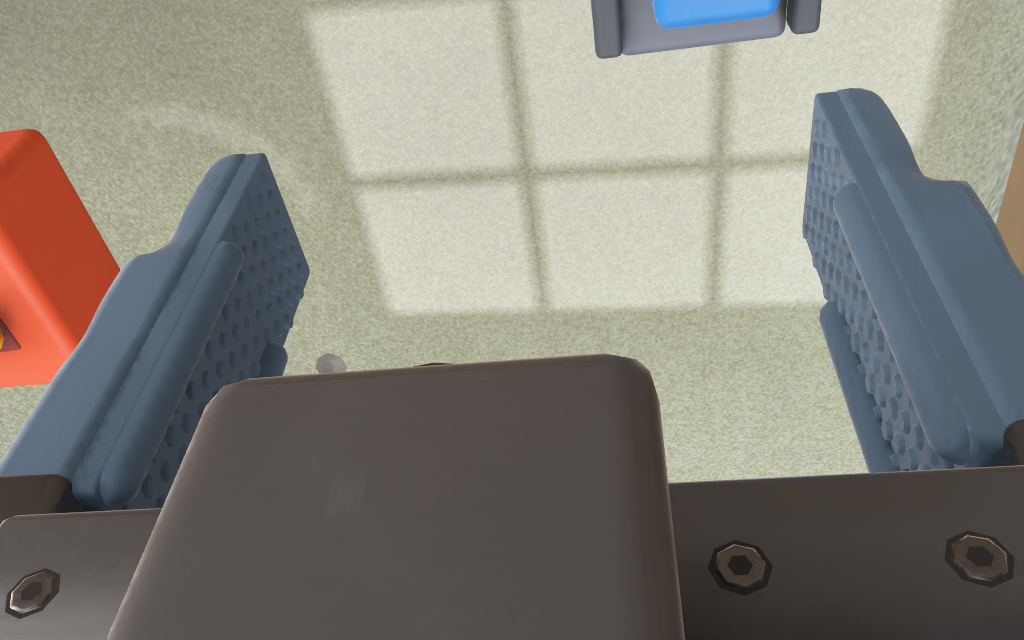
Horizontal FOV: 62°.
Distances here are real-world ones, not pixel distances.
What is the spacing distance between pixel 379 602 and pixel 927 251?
88mm

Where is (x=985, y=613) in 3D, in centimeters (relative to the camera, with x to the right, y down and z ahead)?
(3.4, 2.1, 6.2)

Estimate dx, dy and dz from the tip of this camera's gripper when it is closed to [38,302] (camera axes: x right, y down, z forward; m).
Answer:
(-0.162, 0.018, 0.127)

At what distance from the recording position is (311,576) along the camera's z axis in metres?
0.05

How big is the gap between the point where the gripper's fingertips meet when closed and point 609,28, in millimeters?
109

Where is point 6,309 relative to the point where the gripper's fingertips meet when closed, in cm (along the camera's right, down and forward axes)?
(-17.3, 2.0, 12.8)

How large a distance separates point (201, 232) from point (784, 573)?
0.10 m

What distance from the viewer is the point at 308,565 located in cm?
4.7

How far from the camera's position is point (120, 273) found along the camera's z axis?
0.13m

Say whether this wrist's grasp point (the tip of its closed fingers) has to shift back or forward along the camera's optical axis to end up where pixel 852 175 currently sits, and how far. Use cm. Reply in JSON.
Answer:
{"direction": "back", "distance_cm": 3.4}

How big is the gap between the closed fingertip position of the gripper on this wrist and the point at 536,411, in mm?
107

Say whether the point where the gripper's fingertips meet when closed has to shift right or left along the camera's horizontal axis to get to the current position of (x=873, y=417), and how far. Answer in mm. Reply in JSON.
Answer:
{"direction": "right", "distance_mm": 45}

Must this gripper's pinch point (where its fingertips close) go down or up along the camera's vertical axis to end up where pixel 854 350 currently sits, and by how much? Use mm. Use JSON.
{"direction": "down", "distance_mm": 28}

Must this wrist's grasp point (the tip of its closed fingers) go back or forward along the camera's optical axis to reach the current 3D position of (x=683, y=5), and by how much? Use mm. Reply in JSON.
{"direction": "forward", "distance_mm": 62}

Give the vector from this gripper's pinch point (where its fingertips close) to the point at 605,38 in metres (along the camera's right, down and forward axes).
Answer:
(0.022, -0.058, 0.091)

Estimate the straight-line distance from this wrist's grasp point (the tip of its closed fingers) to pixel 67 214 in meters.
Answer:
0.22

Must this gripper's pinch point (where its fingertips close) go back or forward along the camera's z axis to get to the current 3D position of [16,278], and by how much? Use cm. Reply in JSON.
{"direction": "forward", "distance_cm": 11.9}

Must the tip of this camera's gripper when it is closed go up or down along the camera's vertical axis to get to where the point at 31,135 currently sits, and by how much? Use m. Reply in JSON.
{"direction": "up", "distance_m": 0.038}

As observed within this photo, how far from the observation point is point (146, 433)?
0.346ft

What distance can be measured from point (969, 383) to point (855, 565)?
1.39 inches
